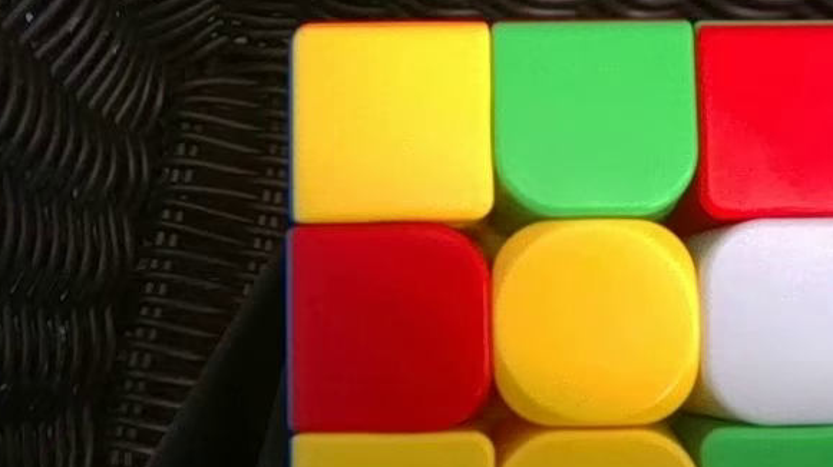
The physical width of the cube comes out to 2 centimeters.
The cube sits 8 centimeters from the camera.
